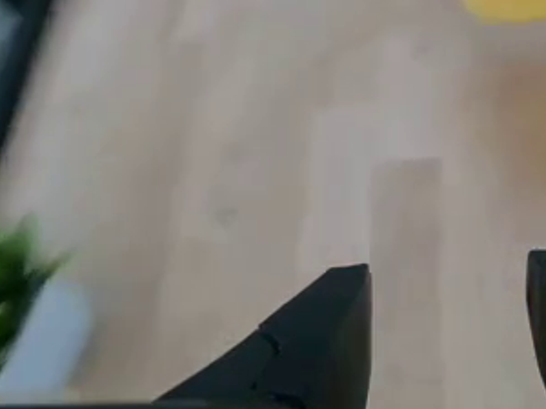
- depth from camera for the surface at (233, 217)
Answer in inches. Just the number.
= 16.7
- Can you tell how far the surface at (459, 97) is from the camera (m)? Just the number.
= 0.405
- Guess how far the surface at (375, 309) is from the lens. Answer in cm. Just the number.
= 36.3
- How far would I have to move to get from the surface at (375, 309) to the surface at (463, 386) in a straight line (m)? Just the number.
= 0.069
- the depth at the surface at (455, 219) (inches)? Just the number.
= 14.5
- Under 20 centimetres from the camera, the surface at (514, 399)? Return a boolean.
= False
